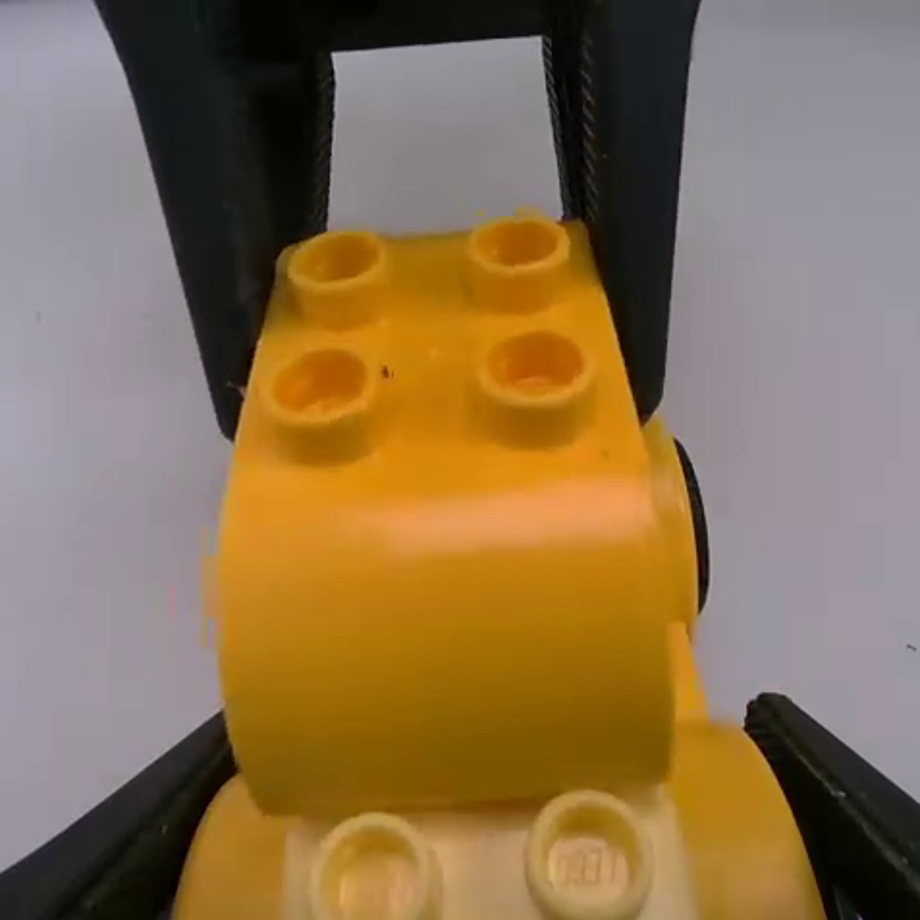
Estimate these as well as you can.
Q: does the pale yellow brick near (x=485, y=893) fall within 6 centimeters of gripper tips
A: Yep
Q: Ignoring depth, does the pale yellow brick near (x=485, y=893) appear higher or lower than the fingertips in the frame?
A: Lower
